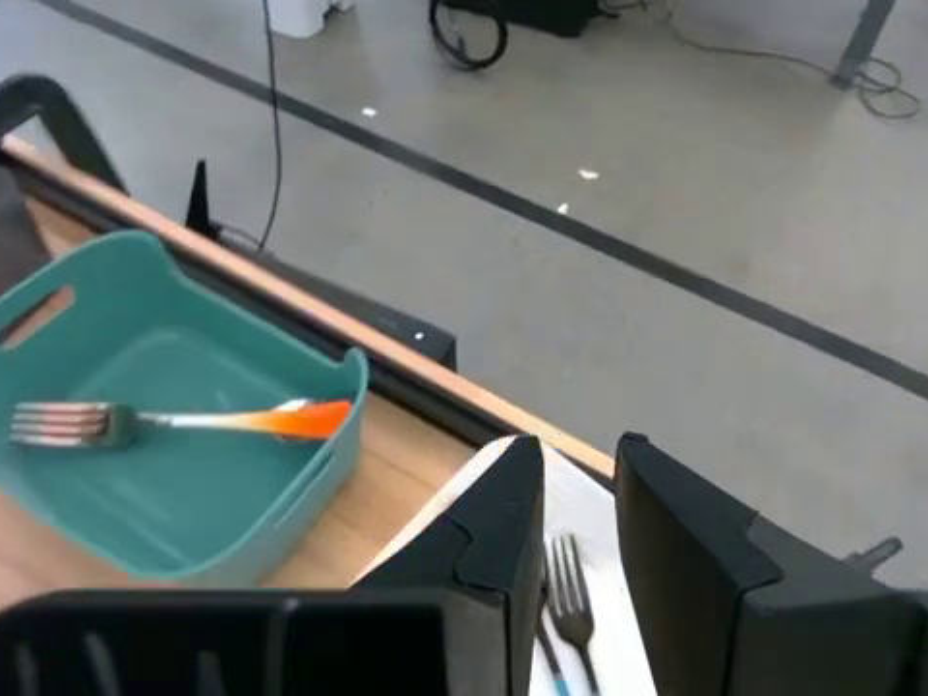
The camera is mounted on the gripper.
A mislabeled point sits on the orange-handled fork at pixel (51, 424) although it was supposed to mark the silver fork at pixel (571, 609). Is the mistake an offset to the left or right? left
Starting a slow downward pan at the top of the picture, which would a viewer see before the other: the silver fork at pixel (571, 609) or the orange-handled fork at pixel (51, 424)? the orange-handled fork
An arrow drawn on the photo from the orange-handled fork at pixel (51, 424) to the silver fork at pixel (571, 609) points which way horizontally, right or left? right
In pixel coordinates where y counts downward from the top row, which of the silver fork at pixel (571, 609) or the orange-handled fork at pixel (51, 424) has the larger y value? the silver fork
